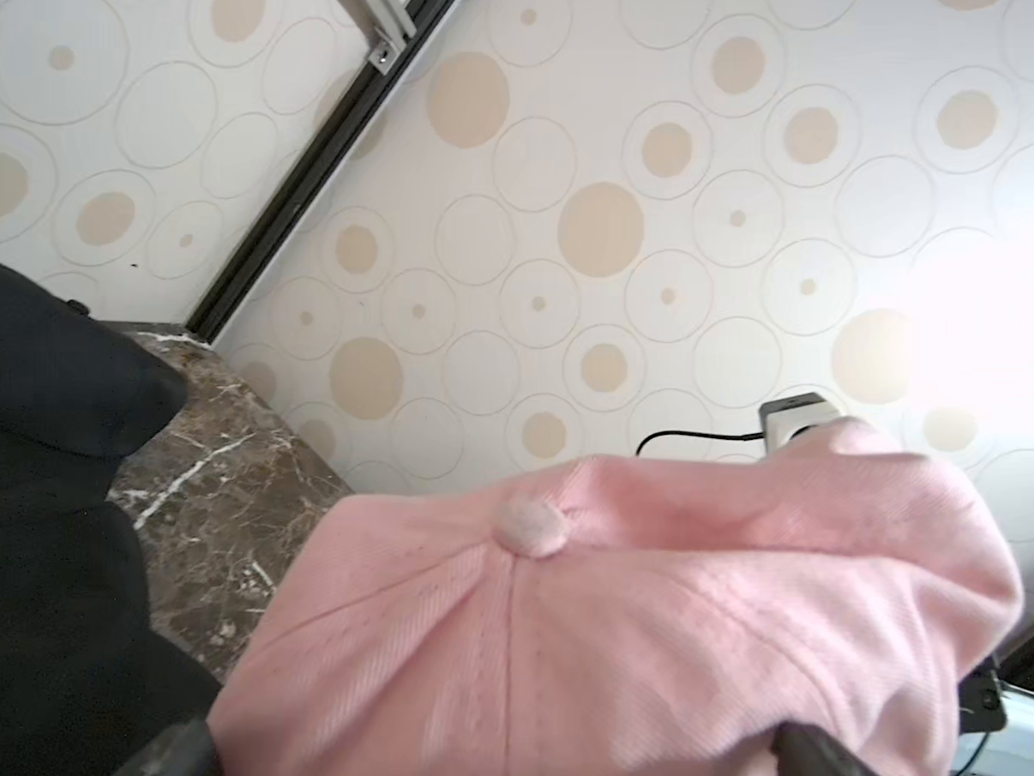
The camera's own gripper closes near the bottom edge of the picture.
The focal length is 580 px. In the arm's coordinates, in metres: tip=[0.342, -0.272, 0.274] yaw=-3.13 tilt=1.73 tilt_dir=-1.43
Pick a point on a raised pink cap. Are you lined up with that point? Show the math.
Raised pink cap: pixel (612, 668)
Going straight down, the gripper lands at: (492, 748)
Gap right in the picture ≈ 0.004 m
Gap up in the picture ≈ -0.002 m
Picture right, in the arm's axes = (cos(yaw), sin(yaw)) = (cos(-3.13), sin(-3.13)) = (-1.000, -0.012)
Picture up, in the arm's axes = (-sin(yaw), cos(yaw)) = (0.012, -1.000)
Move = gap right × picture right + gap up × picture up = 0.004 × (-1.000, -0.012) + (-0.002) × (0.012, -1.000) = (-0.004, 0.002) m
Target = tip + move = (0.342, -0.272) + (-0.004, 0.002) = (0.338, -0.270) m
Length of the move = √((-0.004)² + 0.002²) = 0.004 m
Lined up (within 0.02 m)? 0.004 < 0.02, so yes
